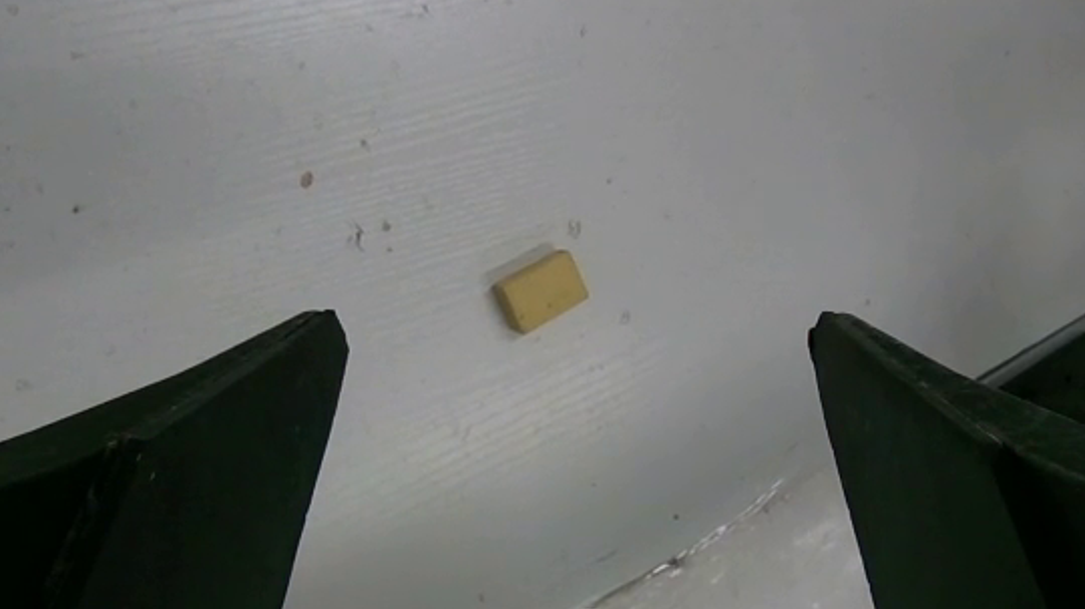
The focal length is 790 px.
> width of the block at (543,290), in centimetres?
2.4 cm
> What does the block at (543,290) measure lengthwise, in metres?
0.035 m
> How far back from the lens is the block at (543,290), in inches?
12.4 in
